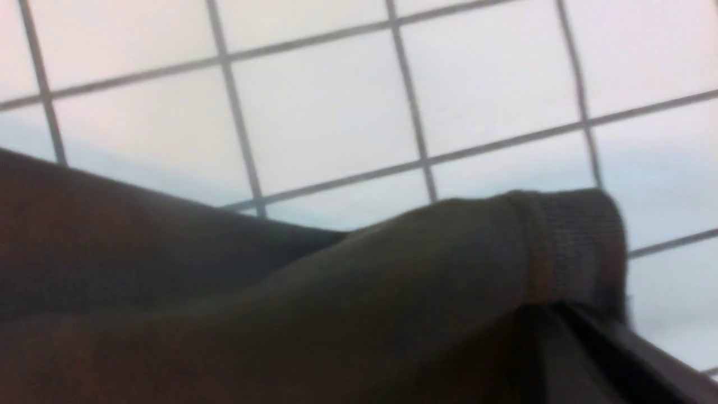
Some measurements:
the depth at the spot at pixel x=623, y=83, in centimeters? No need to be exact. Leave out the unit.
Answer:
21
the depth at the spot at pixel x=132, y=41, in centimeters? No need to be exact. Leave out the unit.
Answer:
20
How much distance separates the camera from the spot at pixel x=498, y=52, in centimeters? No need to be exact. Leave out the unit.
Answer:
20
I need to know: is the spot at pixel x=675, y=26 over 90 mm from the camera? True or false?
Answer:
True
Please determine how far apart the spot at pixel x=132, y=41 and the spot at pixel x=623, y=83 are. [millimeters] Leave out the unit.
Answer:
193
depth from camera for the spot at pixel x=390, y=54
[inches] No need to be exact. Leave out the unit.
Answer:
8
